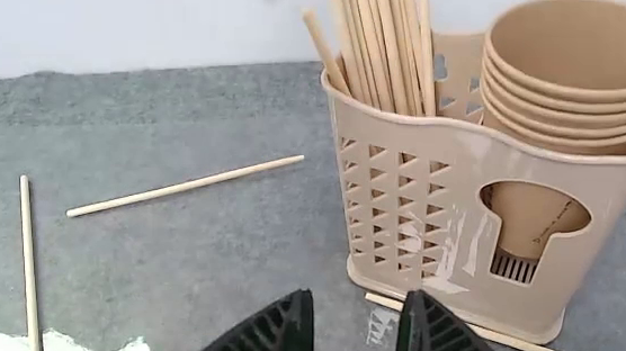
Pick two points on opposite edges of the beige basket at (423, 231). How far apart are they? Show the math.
True span ≈ 13.6 cm
Edges: (332, 125), (608, 234)
Span in pixels = √((608 − 332)² + (234 − 125)²) = 297 px
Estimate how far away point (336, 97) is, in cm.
22.8
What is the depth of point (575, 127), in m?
0.190
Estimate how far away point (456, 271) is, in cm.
29.0
